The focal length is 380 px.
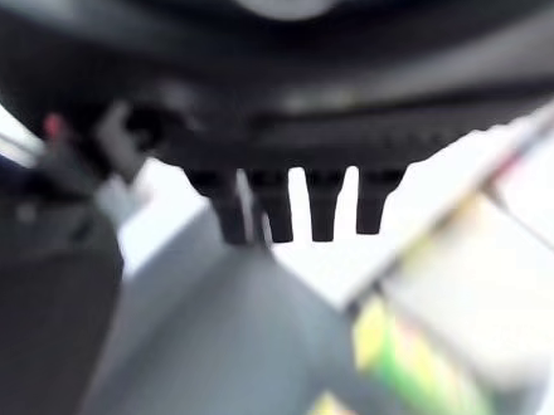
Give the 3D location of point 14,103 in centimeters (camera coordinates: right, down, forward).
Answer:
(-3.9, -1.5, 6.3)

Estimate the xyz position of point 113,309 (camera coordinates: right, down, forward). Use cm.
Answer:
(-3.7, 2.4, 9.0)

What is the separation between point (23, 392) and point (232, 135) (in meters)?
0.068

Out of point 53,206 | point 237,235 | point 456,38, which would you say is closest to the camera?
point 456,38

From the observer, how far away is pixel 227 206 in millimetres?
106

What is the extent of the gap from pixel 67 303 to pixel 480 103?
0.275 feet

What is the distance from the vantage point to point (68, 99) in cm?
5.9

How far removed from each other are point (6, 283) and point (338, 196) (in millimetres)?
72

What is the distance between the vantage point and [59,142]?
0.222 feet

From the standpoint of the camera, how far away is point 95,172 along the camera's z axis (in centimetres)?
7.4

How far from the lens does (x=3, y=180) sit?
10.8 centimetres

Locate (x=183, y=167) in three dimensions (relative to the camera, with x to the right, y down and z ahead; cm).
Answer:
(-1.9, -0.8, 8.2)

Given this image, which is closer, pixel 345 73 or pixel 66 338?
pixel 345 73

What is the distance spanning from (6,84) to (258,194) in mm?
57

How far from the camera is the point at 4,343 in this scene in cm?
7.1

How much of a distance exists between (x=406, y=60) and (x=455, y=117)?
1.5 centimetres

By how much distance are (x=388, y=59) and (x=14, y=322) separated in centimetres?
7.7

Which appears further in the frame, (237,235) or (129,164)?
(237,235)

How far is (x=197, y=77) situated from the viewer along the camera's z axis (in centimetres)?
5.4

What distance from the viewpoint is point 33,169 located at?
69mm

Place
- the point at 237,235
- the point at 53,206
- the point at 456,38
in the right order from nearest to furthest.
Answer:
the point at 456,38 < the point at 53,206 < the point at 237,235

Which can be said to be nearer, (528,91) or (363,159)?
(528,91)

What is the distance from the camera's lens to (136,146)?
0.071 meters
